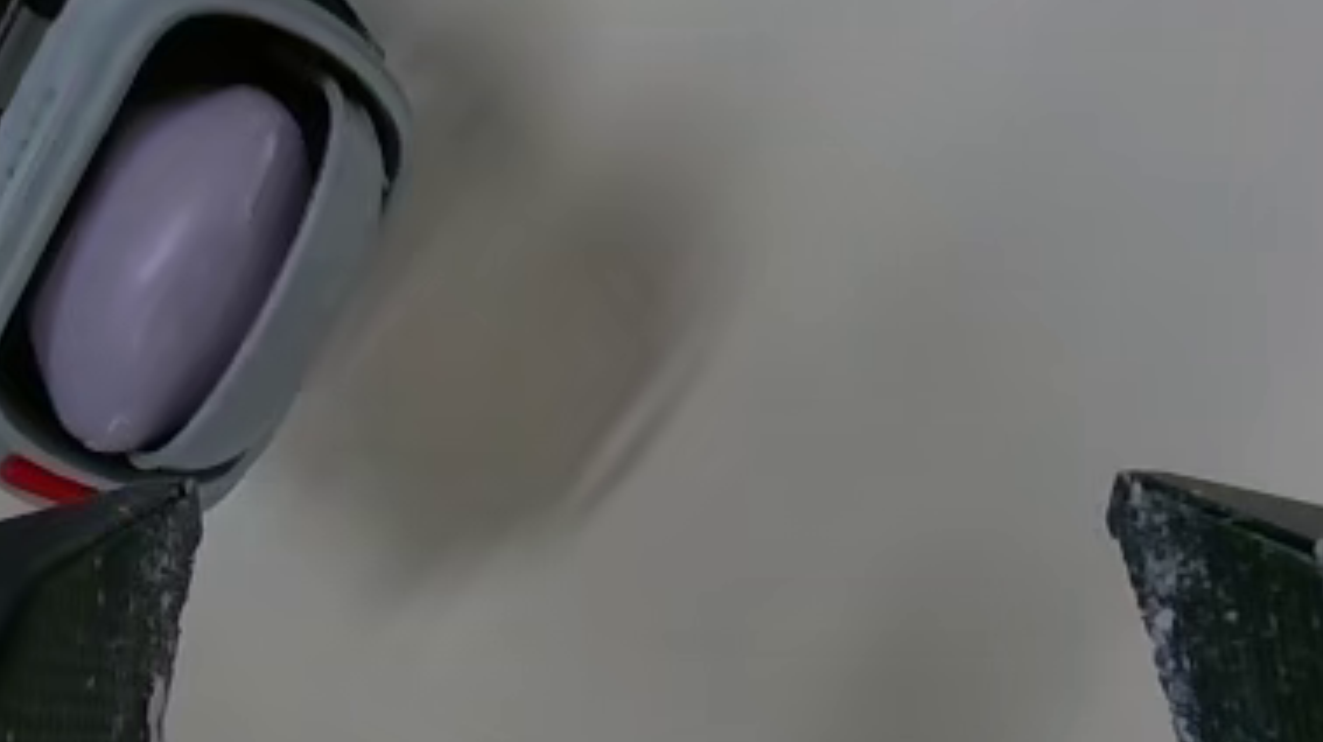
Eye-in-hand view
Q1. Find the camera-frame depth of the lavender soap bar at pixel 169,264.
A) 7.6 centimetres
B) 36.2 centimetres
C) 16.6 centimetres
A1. C) 16.6 centimetres

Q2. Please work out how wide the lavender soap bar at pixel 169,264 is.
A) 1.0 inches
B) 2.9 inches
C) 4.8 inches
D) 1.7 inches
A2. A) 1.0 inches

